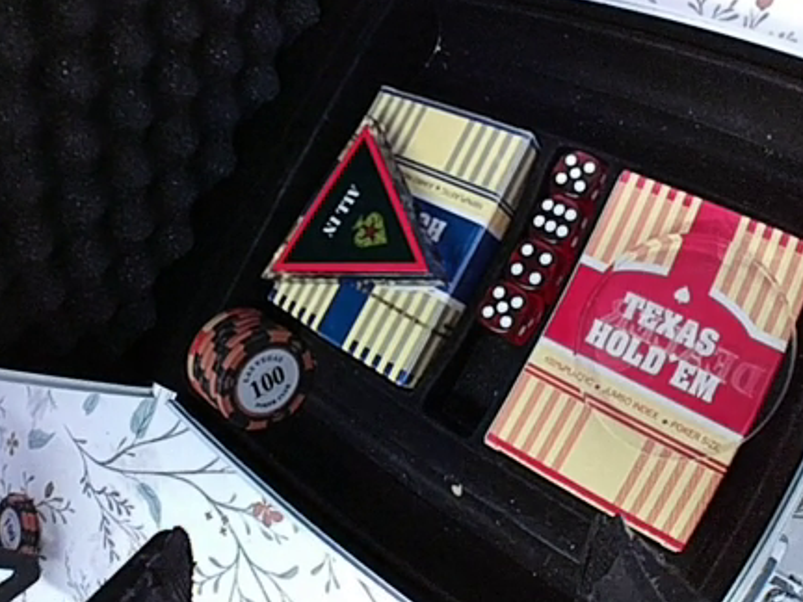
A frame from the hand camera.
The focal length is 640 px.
[request] Working rightmost-first in the camera view, which should be grasped before the other, the red-edged triangular token @ (350, 220) or the red-and-yellow card pack @ (629, 411)?
A) the red-edged triangular token B) the red-and-yellow card pack
[reply] B)
[request] If the blue-and-yellow card pack @ (443, 270) and the red-and-yellow card pack @ (629, 411) traded places in a tray, with the blue-and-yellow card pack @ (443, 270) moving to where the red-and-yellow card pack @ (629, 411) is, which way in the image would the blue-and-yellow card pack @ (443, 270) move, right or left?
A) left B) right
[reply] B)
[request] If the photo were read like a map with north at the top, which of the red-and-yellow card pack @ (629, 411) or the red-edged triangular token @ (350, 220) would be further south?
A) the red-and-yellow card pack B) the red-edged triangular token
[reply] A)
